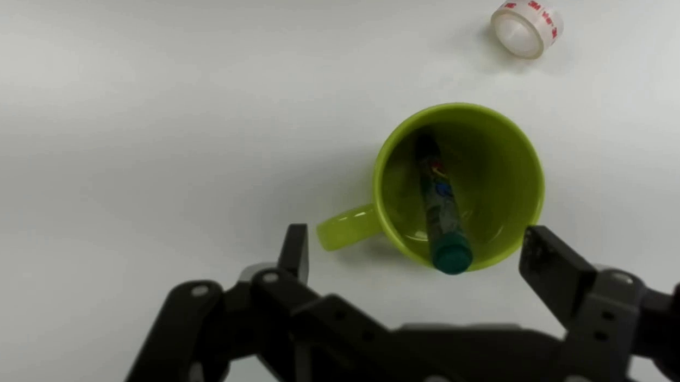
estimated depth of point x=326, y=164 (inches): 11.5
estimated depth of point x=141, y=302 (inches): 11.5
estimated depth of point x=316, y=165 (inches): 11.5
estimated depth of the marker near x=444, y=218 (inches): 7.8
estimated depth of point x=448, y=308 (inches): 11.3
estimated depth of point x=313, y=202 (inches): 11.5
